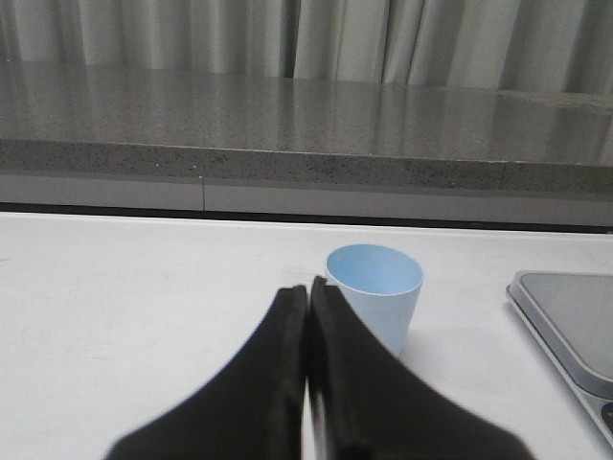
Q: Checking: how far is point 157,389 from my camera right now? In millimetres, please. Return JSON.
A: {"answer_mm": 335}
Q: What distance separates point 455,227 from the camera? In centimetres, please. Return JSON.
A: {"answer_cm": 62.1}
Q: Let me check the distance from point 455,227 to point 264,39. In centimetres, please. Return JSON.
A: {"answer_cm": 68.3}
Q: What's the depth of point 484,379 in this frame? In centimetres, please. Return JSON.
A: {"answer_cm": 36.6}
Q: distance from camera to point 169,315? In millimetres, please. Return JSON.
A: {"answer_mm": 411}
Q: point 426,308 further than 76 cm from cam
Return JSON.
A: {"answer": false}
